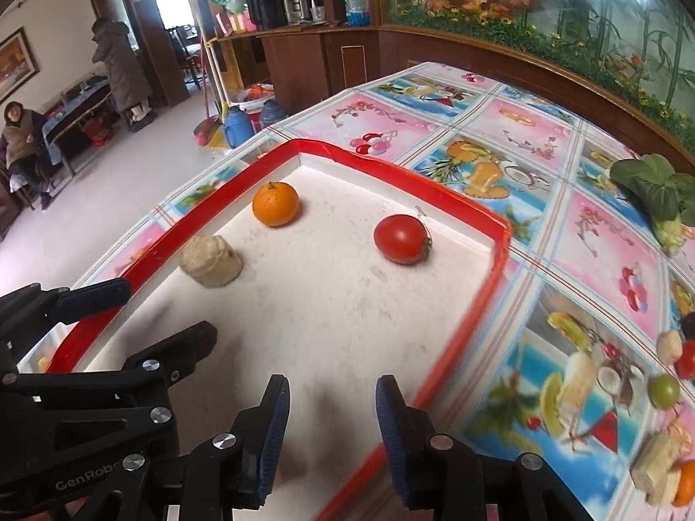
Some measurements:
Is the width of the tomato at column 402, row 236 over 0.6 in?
Yes

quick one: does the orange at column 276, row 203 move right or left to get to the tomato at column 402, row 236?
right

